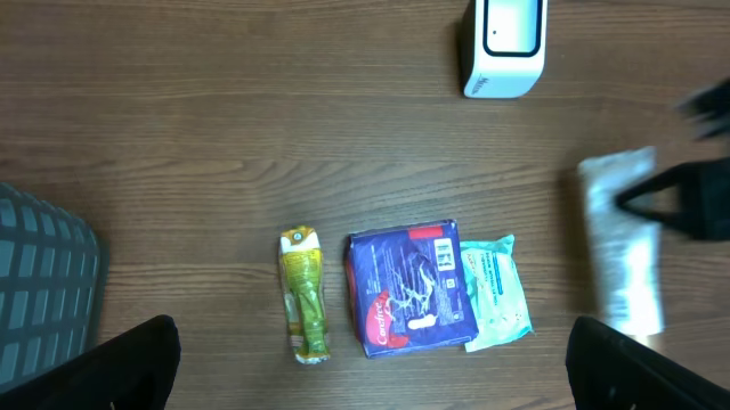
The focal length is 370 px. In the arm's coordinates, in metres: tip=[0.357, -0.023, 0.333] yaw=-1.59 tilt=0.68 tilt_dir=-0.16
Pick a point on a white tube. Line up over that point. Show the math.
White tube: pixel (622, 235)
Going straight down, the gripper lands at: (329, 298)
Error right in the image ≈ 0.309 m
Error up in the image ≈ 0.072 m
Image right, in the arm's axes = (cos(yaw), sin(yaw)) = (cos(-1.59), sin(-1.59)) = (-0.019, -1.000)
Image up, in the arm's axes = (-sin(yaw), cos(yaw)) = (1.000, -0.019)
Move = error right × image right + error up × image up = 0.309 × (-0.019, -1.000) + 0.072 × (1.000, -0.019) = (0.066, -0.310) m
New position = tip + move = (0.357, -0.023) + (0.066, -0.310) = (0.423, -0.333) m
Distance to move = √(0.066² + (-0.310)²) = 0.317 m
Already lined up (within 0.02 m)? 0.317 ≥ 0.02, so no
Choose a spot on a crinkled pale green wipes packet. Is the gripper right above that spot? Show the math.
Crinkled pale green wipes packet: pixel (495, 290)
Going straight down, the gripper lands at: (329, 298)
Error right in the image ≈ 0.186 m
Error up in the image ≈ 0.012 m
Image right, in the arm's axes = (cos(yaw), sin(yaw)) = (cos(-1.59), sin(-1.59)) = (-0.019, -1.000)
Image up, in the arm's axes = (-sin(yaw), cos(yaw)) = (1.000, -0.019)
Move = error right × image right + error up × image up = 0.186 × (-0.019, -1.000) + 0.012 × (1.000, -0.019) = (0.008, -0.186) m
New position = tip + move = (0.357, -0.023) + (0.008, -0.186) = (0.365, -0.209) m
Distance to move = √(0.008² + (-0.186)²) = 0.186 m
Lined up (within 0.02 m)? 0.186 ≥ 0.02, so no
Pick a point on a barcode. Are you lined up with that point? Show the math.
Barcode: pixel (441, 244)
Going straight down, the gripper lands at: (329, 298)
Error right in the image ≈ 0.115 m
Error up in the image ≈ 0.059 m
Image right, in the arm's axes = (cos(yaw), sin(yaw)) = (cos(-1.59), sin(-1.59)) = (-0.019, -1.000)
Image up, in the arm's axes = (-sin(yaw), cos(yaw)) = (1.000, -0.019)
Move = error right × image right + error up × image up = 0.115 × (-0.019, -1.000) + 0.059 × (1.000, -0.019) = (0.057, -0.116) m
New position = tip + move = (0.357, -0.023) + (0.057, -0.116) = (0.414, -0.139) m
Distance to move = √(0.057² + (-0.116)²) = 0.129 m
Lined up (within 0.02 m)? 0.129 ≥ 0.02, so no
